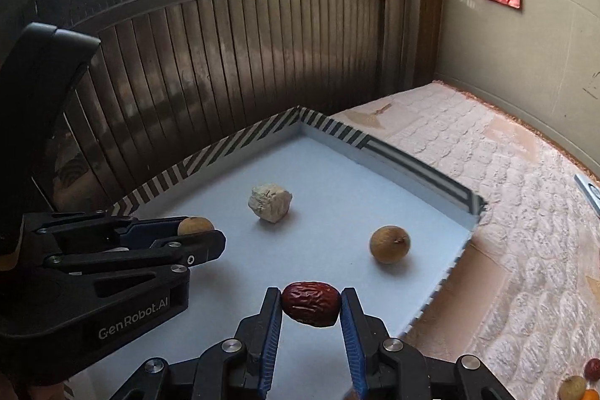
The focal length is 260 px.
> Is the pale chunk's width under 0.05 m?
Yes
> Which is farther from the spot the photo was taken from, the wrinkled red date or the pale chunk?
The pale chunk
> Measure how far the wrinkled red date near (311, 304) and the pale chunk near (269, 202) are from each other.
0.099 m
